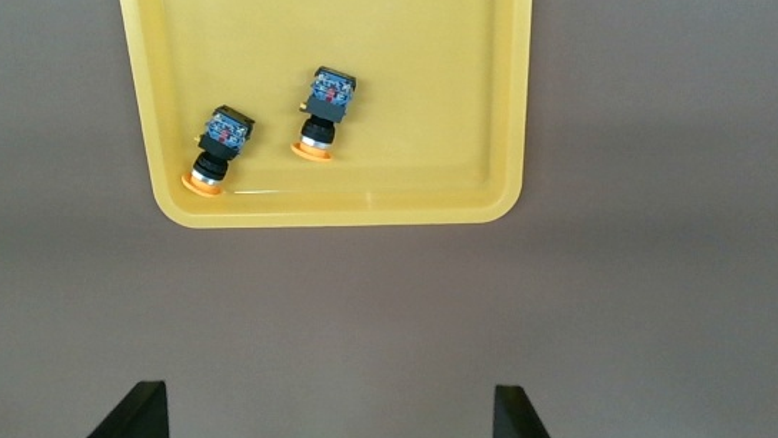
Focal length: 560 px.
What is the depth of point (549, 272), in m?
0.546
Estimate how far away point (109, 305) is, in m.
0.578
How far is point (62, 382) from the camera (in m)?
0.613
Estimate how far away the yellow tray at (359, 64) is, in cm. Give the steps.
True size ≈ 33.4 cm
Edges: (133, 74), (526, 58)
Apparent size = √((526 − 133)² + (74 − 58)²) = 393 px
Depth = focal length × true size / apparent size = 560 × 33.4 / 393 = 47.6 cm
